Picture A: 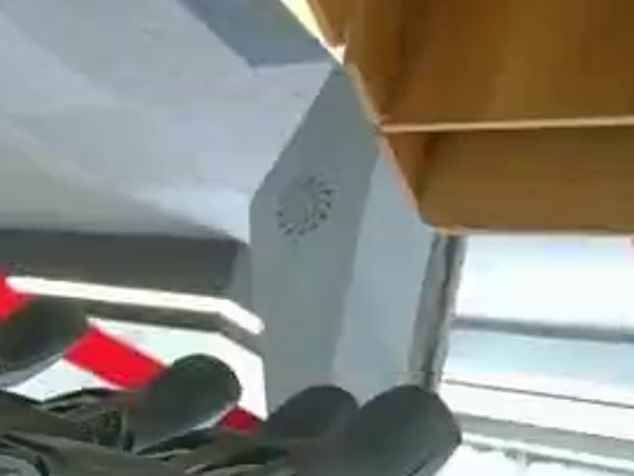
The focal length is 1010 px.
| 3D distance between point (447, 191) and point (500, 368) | 3.59 m |
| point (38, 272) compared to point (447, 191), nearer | point (447, 191) |
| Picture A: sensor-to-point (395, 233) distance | 1.46 m |
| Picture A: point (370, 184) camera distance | 1.40 m |
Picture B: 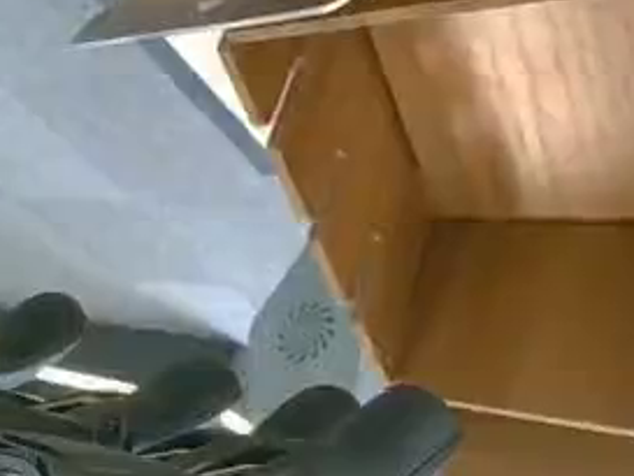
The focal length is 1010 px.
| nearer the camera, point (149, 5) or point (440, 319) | point (149, 5) |
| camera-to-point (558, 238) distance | 0.26 m |
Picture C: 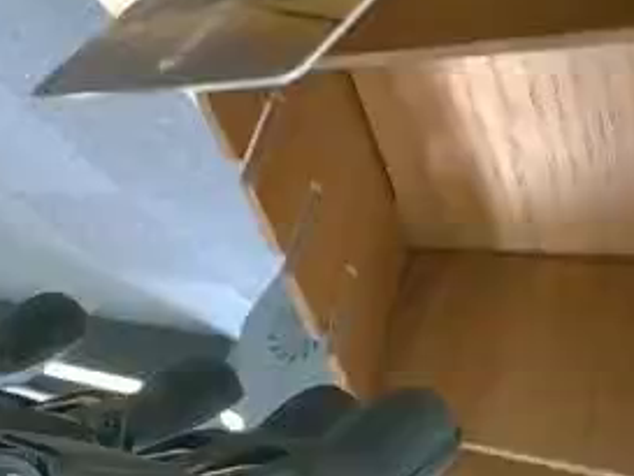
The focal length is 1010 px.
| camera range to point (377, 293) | 0.27 m |
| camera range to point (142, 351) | 3.55 m |
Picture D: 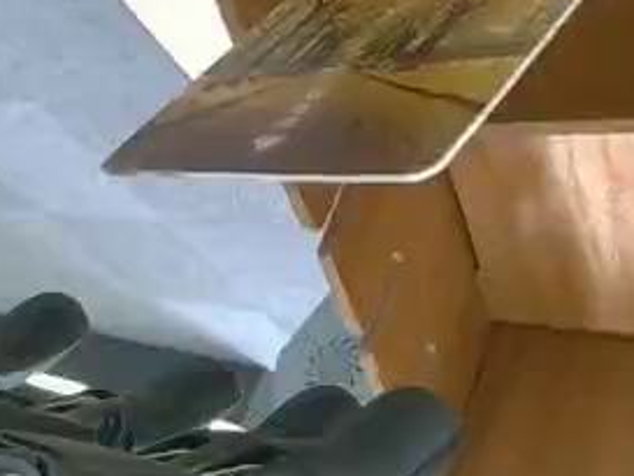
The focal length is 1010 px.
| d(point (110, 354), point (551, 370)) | 3.58 m |
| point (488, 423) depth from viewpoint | 0.25 m |
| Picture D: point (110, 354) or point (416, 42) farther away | point (110, 354) |
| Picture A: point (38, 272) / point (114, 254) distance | 0.35 m |
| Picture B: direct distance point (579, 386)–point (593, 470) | 0.03 m |
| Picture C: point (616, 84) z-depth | 0.22 m |
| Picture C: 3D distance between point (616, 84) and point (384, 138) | 0.06 m |
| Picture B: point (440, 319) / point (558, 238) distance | 0.04 m |
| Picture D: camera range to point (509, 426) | 0.25 m |
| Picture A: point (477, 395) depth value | 4.00 m |
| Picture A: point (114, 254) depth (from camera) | 3.69 m |
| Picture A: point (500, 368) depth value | 3.80 m |
